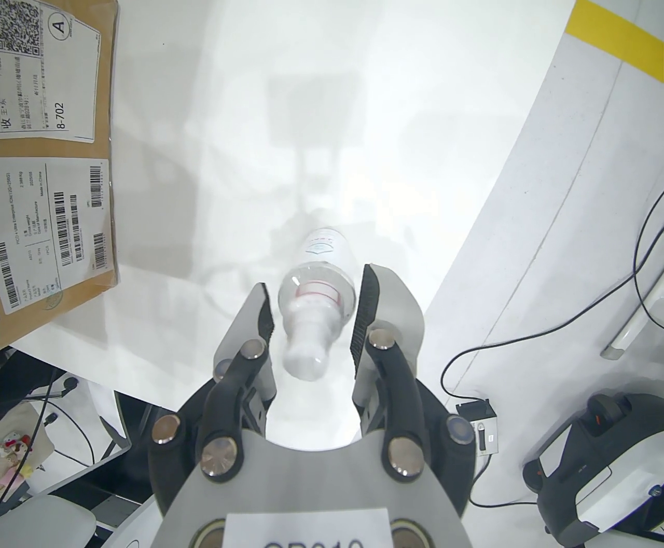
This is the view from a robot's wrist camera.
From the viewpoint of this photo, point (227, 201) is 0.20 metres away.
With point (410, 323) set to zero depth, point (509, 535) sits at 1.12 metres.
The camera depth at point (183, 61) is 0.16 metres.
The nearer to the camera, of point (473, 37) and point (416, 440), is point (416, 440).
Relative to the camera, point (86, 93) sits at a depth of 0.16 metres.
